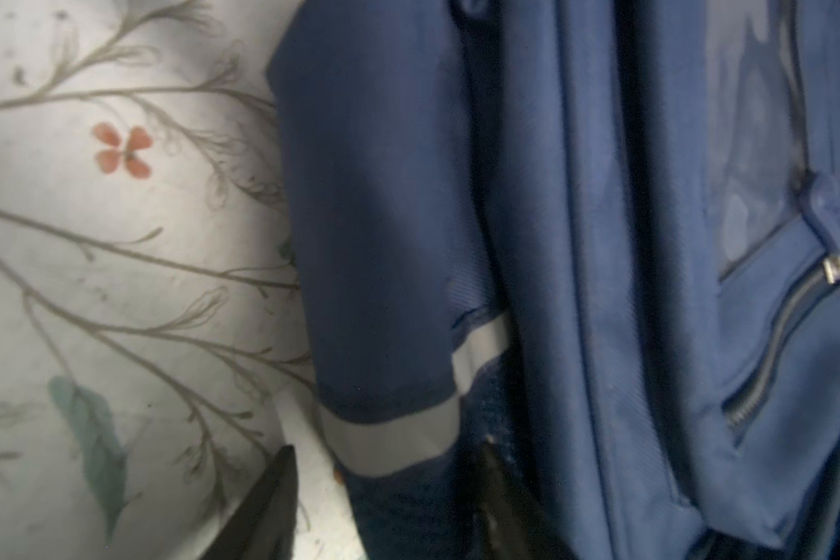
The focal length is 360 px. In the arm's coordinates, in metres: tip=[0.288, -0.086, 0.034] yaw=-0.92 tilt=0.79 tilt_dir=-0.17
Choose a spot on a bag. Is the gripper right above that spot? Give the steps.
Bag: at (591, 219)
Going straight down, the gripper lands at: (380, 465)
Offset right in the image ≈ 0.030 m
Offset up in the image ≈ 0.060 m
Image right, in the arm's axes = (cos(yaw), sin(yaw)) = (cos(-0.92), sin(-0.92)) = (0.606, -0.796)
Image up, in the arm's axes = (-sin(yaw), cos(yaw)) = (0.796, 0.606)
Move = offset right × image right + offset up × image up = 0.030 × (0.606, -0.796) + 0.060 × (0.796, 0.606) = (0.066, 0.012) m
New position = tip + move = (0.288, -0.086) + (0.066, 0.012) = (0.354, -0.074) m
Distance to move = √(0.066² + 0.012²) = 0.067 m
Lined up (within 0.02 m)? 0.067 ≥ 0.02, so no
